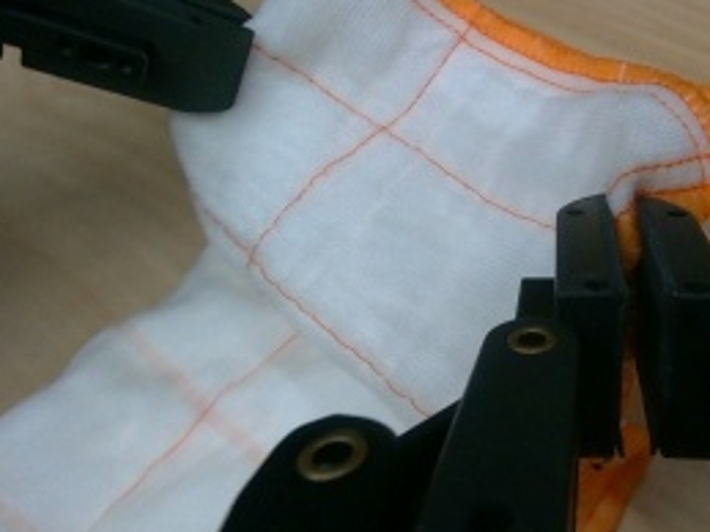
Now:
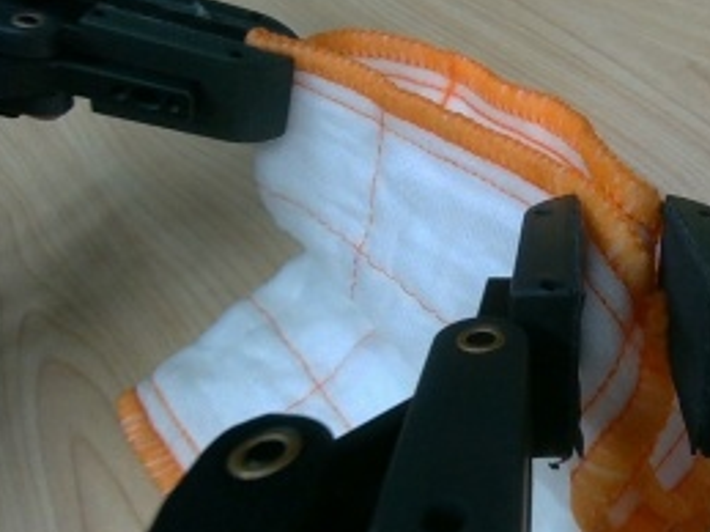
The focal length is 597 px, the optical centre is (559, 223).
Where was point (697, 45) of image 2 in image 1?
hidden
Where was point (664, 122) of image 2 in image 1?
hidden
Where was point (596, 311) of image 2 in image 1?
hidden
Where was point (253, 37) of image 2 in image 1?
moved
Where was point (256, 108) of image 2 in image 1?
moved
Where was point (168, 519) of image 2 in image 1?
on the gripper
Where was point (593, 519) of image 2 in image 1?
out of view
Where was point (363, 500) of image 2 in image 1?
on the gripper
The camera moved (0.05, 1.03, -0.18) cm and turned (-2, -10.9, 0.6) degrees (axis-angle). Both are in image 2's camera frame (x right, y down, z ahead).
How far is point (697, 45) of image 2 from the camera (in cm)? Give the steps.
Same point in image 1: hidden, so can't triangulate
Depth by eye: about 21.2 cm
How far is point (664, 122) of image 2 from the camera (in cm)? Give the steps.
Same point in image 1: hidden, so can't triangulate
Depth by eye: about 19.7 cm
